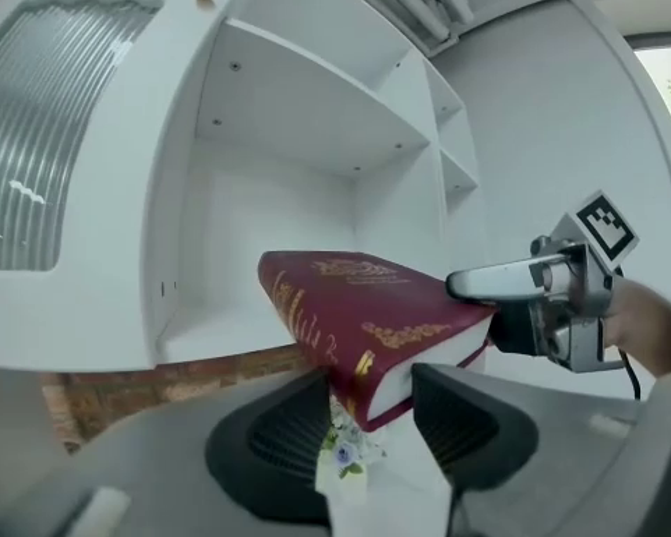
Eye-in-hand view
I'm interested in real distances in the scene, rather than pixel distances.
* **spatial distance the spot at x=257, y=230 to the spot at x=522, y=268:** 39.9 cm.
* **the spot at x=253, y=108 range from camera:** 27.0 cm.
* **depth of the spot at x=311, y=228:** 45.7 cm.
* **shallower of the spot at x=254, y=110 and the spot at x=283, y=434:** The spot at x=283, y=434.
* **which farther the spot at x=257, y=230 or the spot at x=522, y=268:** The spot at x=257, y=230.
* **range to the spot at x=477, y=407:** 5.7 cm.
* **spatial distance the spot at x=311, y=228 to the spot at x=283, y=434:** 41.5 cm.
